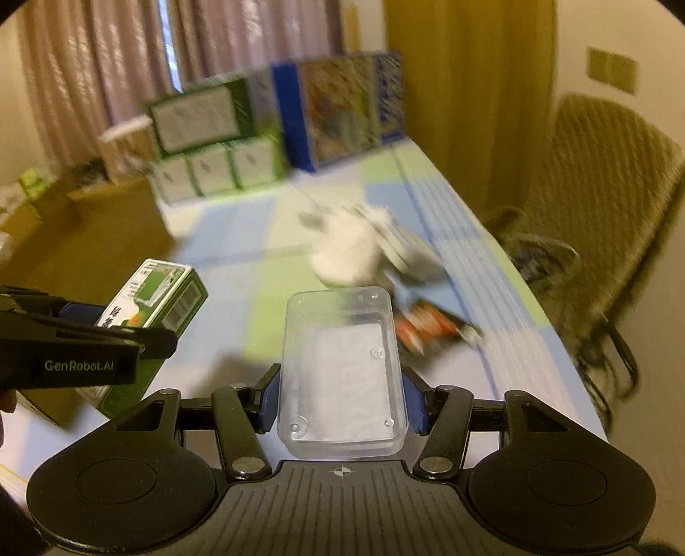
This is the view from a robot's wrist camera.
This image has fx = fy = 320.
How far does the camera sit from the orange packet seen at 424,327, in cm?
Around 25.2 cm.
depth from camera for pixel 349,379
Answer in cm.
Around 13.0 cm.
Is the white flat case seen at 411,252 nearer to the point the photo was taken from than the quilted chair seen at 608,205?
Yes.
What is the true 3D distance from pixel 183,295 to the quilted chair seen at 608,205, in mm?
Around 798 mm.
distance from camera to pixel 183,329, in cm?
Around 20.2 cm.
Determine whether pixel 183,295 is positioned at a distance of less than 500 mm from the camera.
Yes.
